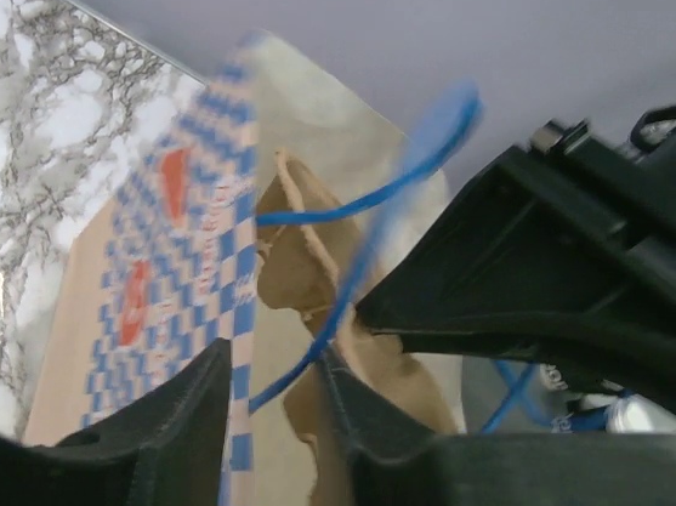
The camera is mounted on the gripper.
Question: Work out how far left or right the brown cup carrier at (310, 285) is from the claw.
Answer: Best guess: 15 millimeters right.

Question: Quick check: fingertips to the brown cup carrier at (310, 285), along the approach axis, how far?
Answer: Something like 60 millimeters.

